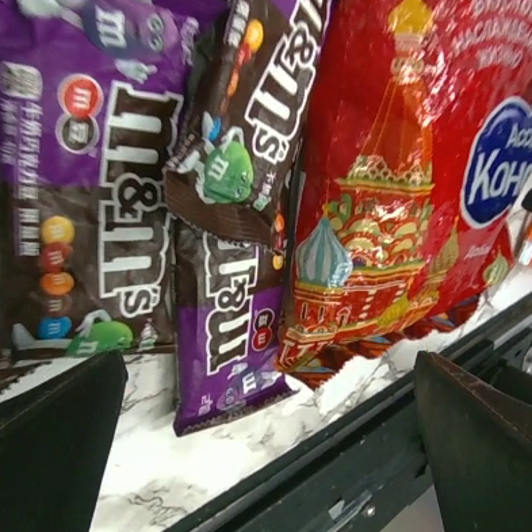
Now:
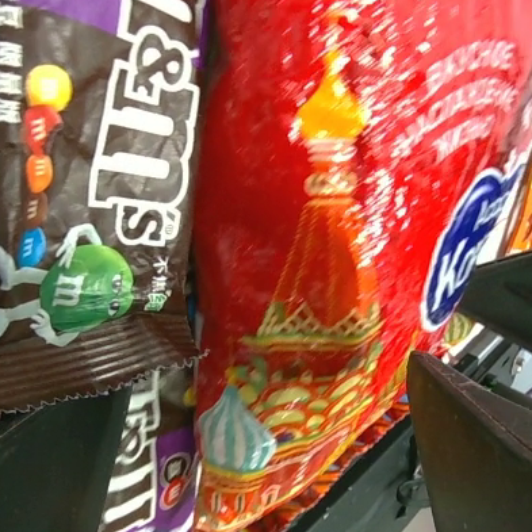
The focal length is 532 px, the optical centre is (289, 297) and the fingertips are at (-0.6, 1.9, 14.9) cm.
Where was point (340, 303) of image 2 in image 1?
[406, 157]
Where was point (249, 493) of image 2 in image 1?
[329, 307]
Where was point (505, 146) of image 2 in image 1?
out of view
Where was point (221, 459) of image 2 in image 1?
[311, 276]
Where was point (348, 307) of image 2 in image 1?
[412, 161]
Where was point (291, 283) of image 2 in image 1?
[375, 139]
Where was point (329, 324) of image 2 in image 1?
[398, 173]
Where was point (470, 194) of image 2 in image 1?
[502, 109]
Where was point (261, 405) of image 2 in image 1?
[345, 231]
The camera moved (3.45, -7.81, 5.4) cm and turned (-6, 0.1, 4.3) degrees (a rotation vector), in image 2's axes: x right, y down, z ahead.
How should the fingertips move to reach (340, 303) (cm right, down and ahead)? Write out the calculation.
In image 1: (406, 157)
Lens distortion: small
With the camera's turn undone = (406, 157) rotated by (6, -0.1, -4.3) degrees = (396, 87)
Parallax in y = 87 − 303 = -216 px
Pixels from centre = 87 − 297 = -210 px
Depth = (focal length × move down − pixels from centre × move ahead) / parallax = (532 × (-7.81) − (-210) × 5.4) / (-216) = (-4154.92 − (-1134)) / (-216) = -3020.92 / (-216) = 14.0 cm
Right of the camera = (x − centre x) × depth / focal length = (340 − 289) × 14.0 / 532 = 1.3 cm
Down from the camera = (y − centre y) × depth / focal length = (303 − 297) × 14.0 / 532 = 0.2 cm
Offset = (right, down, depth) − fingertips = (1.3, 0.2, 14.0) − (-0.6, 1.9, 14.9) = (1.9, -1.7, -0.9) cm
Between the fingers? maybe
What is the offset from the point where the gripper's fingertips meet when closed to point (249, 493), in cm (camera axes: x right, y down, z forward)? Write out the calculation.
In image 1: (329, 307)
Lens distortion: small
With the camera's turn undone = (329, 307) rotated by (6, -0.1, -4.3) degrees = (327, 248)
Parallax in y = 248 − 493 = -245 px
Pixels from centre = 248 − 297 = -49 px
Depth = (focal length × move down − pixels from centre × move ahead) / parallax = (532 × (-7.81) − (-49) × 5.4) / (-245) = (-4154.92 − (-264.6)) / (-245) = -3890.32 / (-245) = 15.9 cm
Right of the camera = (x − centre x) × depth / focal length = (249 − 289) × 15.9 / 532 = -1.2 cm
Down from the camera = (y − centre y) × depth / focal length = (493 − 297) × 15.9 / 532 = 5.9 cm
Offset = (right, down, depth) − fingertips = (-1.2, 5.9, 15.9) − (-0.6, 1.9, 14.9) = (-0.6, 4.0, 1.0) cm
Between the fingers? no
